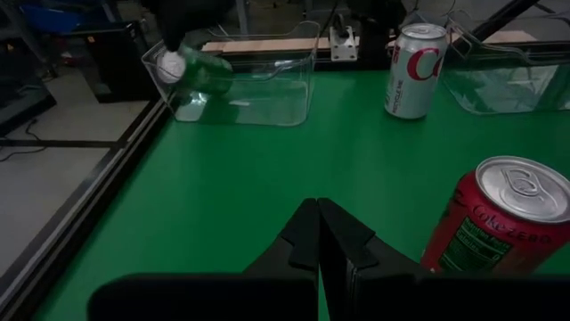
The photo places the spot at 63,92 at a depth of two hundred fifty-two centimetres.
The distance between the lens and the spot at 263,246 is thirty centimetres.
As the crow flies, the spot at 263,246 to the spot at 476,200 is twenty centimetres.
